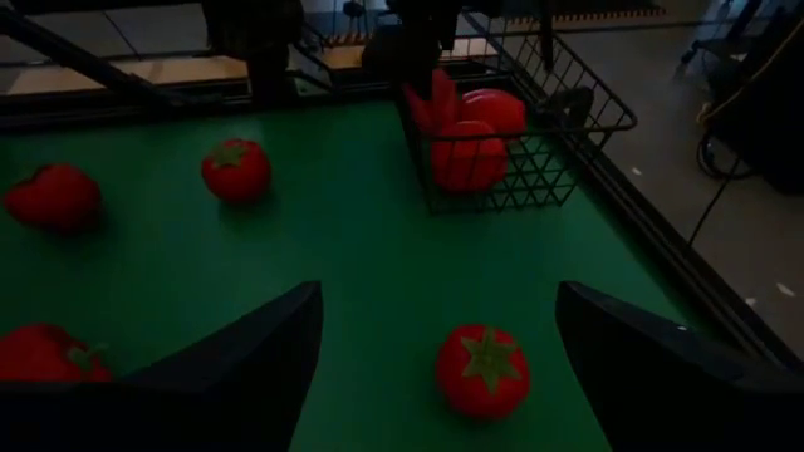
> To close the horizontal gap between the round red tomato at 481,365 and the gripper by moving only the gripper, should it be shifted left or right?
right
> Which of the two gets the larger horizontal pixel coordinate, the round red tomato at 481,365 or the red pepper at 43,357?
the round red tomato
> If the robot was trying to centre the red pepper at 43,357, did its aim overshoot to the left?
no
